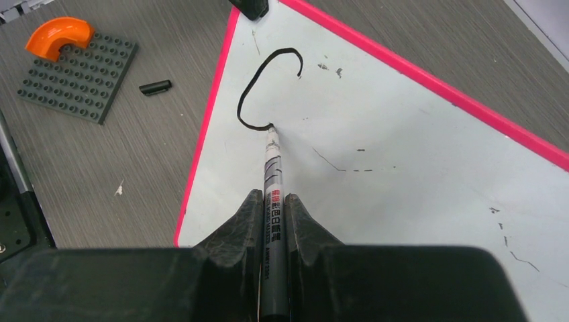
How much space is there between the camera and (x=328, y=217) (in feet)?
0.667

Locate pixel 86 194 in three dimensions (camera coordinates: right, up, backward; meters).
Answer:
(-0.253, -0.039, -0.375)

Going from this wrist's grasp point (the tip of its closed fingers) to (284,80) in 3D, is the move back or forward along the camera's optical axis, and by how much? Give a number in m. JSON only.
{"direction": "forward", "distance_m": 0.020}

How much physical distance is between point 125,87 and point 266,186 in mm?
355

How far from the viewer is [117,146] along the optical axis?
38.8 cm

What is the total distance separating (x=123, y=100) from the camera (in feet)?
1.316

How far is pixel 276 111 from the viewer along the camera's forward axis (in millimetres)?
183

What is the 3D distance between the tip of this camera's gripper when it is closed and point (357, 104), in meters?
0.068

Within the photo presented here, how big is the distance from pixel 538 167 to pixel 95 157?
445 millimetres

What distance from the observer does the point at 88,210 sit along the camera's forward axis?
370 millimetres

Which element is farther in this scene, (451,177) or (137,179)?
(137,179)

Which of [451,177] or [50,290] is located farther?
[451,177]

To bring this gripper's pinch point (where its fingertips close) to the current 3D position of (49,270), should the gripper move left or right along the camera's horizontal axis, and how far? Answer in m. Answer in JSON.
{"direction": "left", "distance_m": 0.023}

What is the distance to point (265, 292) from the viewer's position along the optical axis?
3.67 inches

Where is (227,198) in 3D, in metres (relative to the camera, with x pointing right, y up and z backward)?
(-0.045, -0.029, -0.245)

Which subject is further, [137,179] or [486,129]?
[137,179]

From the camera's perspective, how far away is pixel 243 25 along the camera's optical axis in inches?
6.56

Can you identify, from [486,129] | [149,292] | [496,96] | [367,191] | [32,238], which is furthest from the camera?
[496,96]

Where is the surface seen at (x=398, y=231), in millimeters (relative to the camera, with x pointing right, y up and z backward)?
(74, -42, -181)

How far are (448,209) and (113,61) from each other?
0.444 meters

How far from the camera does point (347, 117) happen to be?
16.3cm

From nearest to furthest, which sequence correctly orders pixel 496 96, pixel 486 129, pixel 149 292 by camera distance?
1. pixel 149 292
2. pixel 486 129
3. pixel 496 96

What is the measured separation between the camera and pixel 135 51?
0.416 meters

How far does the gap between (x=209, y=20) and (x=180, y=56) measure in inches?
2.73

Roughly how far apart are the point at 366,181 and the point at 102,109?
0.373 meters

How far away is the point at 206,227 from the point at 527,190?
241 millimetres

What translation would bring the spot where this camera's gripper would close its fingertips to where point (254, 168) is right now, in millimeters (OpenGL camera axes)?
(-16, 15, -65)
